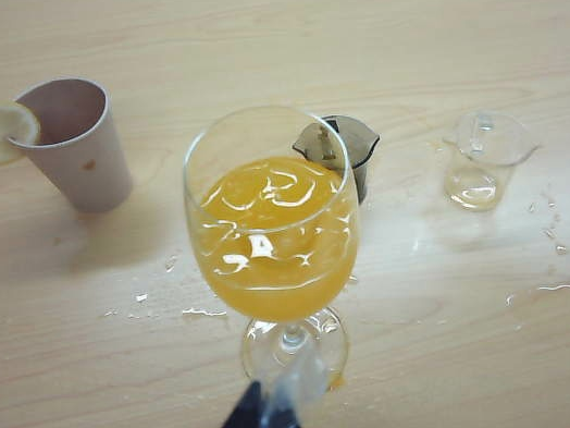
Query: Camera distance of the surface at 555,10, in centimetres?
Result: 55.7 centimetres
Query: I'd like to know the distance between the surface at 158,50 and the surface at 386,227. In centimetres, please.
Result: 33.3 centimetres
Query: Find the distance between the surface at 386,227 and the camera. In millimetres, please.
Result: 405 millimetres
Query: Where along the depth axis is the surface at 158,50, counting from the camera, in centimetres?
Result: 55.7 centimetres
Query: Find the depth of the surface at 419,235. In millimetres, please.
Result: 398 millimetres
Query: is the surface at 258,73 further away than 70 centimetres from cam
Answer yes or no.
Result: no
